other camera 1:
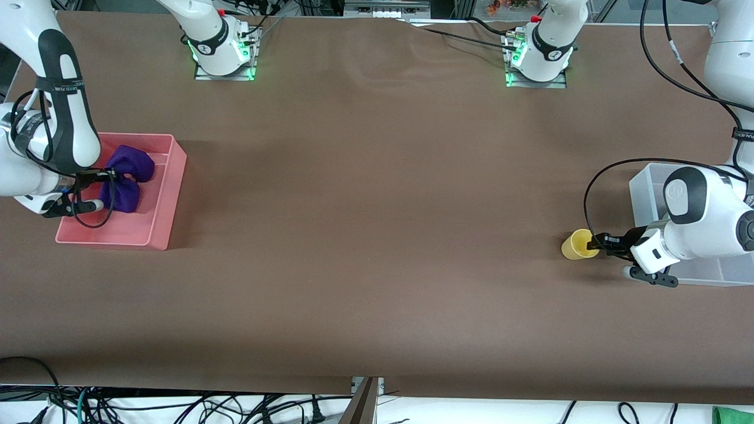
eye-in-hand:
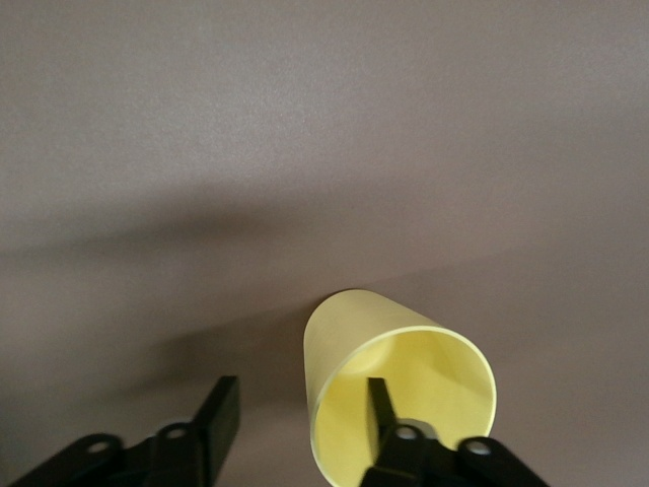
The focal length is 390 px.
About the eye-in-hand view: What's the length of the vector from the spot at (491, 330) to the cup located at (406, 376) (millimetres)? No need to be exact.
~74 mm.
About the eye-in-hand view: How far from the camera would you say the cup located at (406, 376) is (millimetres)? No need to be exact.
~214 mm.
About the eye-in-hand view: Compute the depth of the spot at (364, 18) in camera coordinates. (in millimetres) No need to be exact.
~197 mm.
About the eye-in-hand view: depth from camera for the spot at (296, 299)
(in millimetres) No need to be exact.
~218 mm.
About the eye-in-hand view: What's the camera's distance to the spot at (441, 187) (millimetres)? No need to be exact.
~224 mm.
